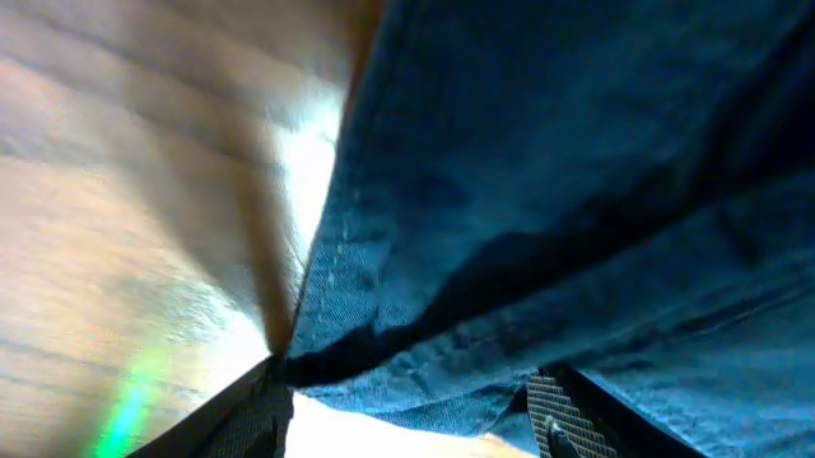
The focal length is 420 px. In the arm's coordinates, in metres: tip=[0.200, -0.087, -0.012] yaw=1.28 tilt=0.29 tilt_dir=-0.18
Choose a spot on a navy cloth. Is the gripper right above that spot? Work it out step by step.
Navy cloth: at (567, 223)
Where the gripper would land: (406, 375)
Gap right in the picture ≈ 0.027 m
Gap up in the picture ≈ 0.043 m
Picture right, in the arm's axes = (cos(yaw), sin(yaw)) = (cos(1.28), sin(1.28)) = (0.287, 0.958)
Picture up, in the arm's axes = (-sin(yaw), cos(yaw)) = (-0.958, 0.287)
Move = gap right · picture right + gap up · picture up = 0.027 · (0.287, 0.958) + 0.043 · (-0.958, 0.287) = (-0.033, 0.038) m
Target = tip + move = (0.200, -0.087) + (-0.033, 0.038) = (0.167, -0.049) m
Length of the move = √((-0.033)² + 0.038²) = 0.050 m
Lined up (within 0.02 m)? 0.050 ≥ 0.02, so no
